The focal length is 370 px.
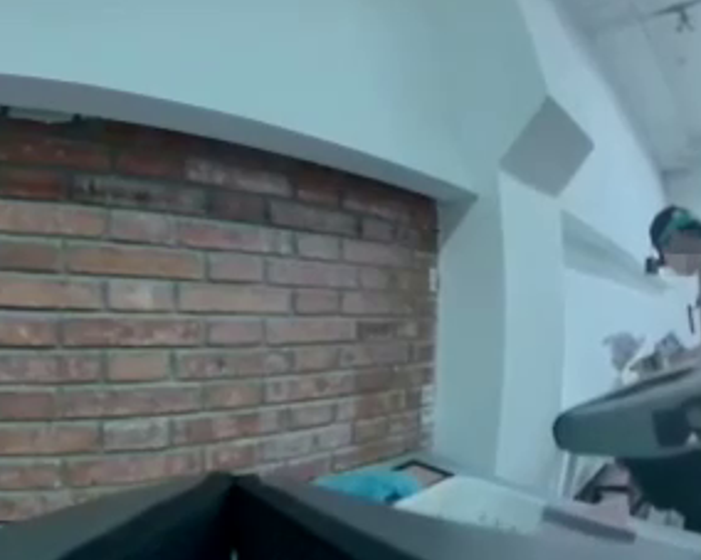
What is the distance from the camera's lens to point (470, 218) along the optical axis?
1.014 meters

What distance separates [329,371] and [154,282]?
0.417 meters

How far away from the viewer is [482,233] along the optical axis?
38.78 inches

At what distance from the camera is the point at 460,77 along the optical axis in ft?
3.270

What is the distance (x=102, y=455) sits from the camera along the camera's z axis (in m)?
0.469

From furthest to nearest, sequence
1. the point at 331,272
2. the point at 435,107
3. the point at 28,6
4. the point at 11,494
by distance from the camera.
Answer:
the point at 435,107
the point at 331,272
the point at 11,494
the point at 28,6

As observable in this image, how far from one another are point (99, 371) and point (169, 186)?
34.0cm

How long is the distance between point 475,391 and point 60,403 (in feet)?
3.048

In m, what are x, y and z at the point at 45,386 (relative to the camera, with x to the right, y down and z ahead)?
(-0.447, 0.164, 0.418)

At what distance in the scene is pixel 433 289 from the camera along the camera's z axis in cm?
105.5

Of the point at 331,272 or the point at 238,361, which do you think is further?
the point at 331,272

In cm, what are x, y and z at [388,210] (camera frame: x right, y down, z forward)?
(9.8, -17.1, 95.2)

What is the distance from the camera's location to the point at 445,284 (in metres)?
1.062

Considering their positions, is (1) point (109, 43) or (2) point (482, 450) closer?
(1) point (109, 43)

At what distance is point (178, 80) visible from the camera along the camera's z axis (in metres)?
0.469

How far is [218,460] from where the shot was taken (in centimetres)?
61.0

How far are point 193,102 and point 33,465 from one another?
0.622 meters

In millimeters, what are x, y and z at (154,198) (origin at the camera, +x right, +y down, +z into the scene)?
(-323, -145, 561)

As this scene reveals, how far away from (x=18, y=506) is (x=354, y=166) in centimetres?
88.5

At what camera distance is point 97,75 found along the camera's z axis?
0.388 m

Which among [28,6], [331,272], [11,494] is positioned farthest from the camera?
[331,272]

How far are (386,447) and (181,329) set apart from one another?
608 mm

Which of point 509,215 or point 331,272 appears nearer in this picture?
point 331,272
